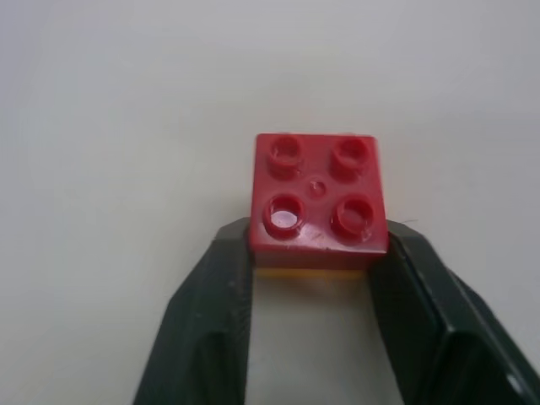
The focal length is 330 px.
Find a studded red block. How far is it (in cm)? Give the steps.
Pixel: (318, 199)
Edges: (318, 268), (321, 135)
Apparent span = √((321 − 318)² + (268 − 135)²) = 133 px
Actual span ≈ 3.5 cm
Depth = focal length × actual span ÷ apparent span = 330 × 3.5 ÷ 133 = 8.7 cm
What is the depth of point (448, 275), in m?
0.067
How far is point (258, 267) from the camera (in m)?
0.091
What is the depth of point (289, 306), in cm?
9.3
